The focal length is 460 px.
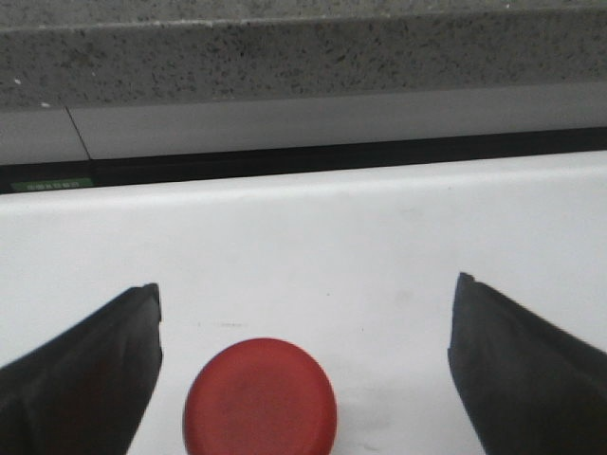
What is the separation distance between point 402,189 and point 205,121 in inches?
4.60

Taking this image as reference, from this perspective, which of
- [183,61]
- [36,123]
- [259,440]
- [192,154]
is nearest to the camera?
[259,440]

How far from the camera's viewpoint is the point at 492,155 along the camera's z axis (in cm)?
29.1

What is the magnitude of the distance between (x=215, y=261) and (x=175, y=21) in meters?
0.112

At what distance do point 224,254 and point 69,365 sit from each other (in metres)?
0.161

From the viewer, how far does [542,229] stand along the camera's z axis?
0.249 meters

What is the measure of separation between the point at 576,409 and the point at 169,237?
8.06 inches

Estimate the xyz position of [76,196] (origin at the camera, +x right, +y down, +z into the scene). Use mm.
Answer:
(-126, -5, 258)

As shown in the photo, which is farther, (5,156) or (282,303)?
(5,156)

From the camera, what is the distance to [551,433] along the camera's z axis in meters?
0.075

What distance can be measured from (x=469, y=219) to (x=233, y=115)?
14.0 cm

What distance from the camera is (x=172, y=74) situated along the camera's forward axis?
211 millimetres

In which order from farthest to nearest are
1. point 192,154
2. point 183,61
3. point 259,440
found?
1. point 192,154
2. point 183,61
3. point 259,440

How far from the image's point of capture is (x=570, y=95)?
0.263m

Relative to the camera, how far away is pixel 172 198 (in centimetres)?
25.8

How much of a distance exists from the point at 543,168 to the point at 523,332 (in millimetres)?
224

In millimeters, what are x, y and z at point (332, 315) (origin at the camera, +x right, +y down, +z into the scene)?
(13, 50, 215)

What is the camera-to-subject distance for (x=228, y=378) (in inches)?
4.76

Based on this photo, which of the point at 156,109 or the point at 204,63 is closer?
the point at 204,63

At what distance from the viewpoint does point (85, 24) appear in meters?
0.193

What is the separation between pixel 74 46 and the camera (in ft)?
0.645

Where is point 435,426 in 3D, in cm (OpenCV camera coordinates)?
(5.2, 8.6, 18.4)

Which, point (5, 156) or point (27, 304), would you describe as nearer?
point (27, 304)
